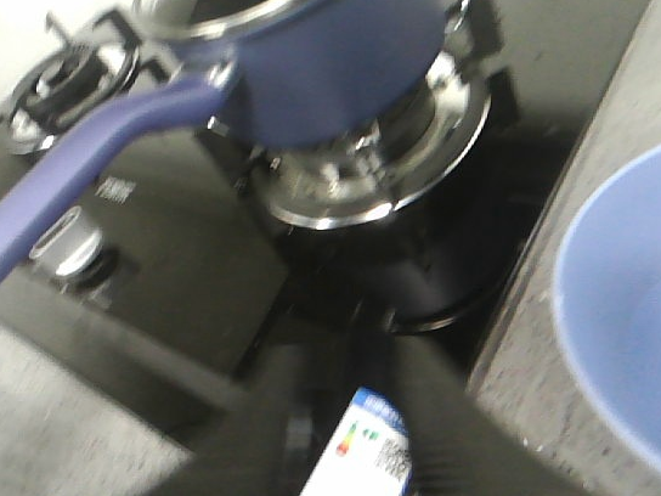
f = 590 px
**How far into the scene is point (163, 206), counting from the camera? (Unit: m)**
0.485 metres

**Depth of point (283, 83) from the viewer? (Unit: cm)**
29.9 centimetres

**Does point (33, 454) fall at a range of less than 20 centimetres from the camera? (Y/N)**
N

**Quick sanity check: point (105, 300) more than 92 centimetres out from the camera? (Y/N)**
N

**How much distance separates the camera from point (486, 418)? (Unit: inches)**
3.6 inches

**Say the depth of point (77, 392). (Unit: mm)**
399 millimetres

